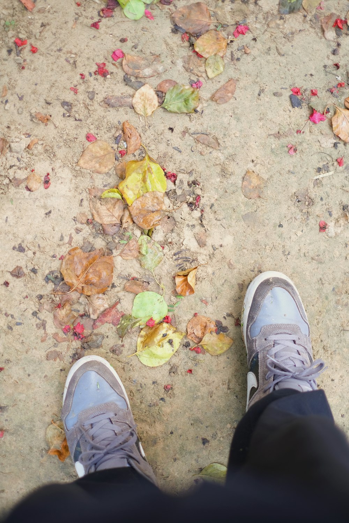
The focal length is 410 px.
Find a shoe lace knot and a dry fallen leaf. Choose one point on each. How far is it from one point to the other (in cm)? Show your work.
Shoe lace knot: at (291, 361), depth ≈ 66.6 cm
Dry fallen leaf: at (87, 271), depth ≈ 65.7 cm
Gap in the image plane ≈ 36.0 cm
Depth gap = 66.6 - 65.7 = 0.9 cm
Straight-line distance = √(gap in the image plane² + depth gap²) = √(36.0² + 0.9²) = 36.0 cm
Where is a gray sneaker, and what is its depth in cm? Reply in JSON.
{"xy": [276, 338], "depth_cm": 68.0}
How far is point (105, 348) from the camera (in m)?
0.68
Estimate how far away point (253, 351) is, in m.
0.67
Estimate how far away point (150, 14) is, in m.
0.69
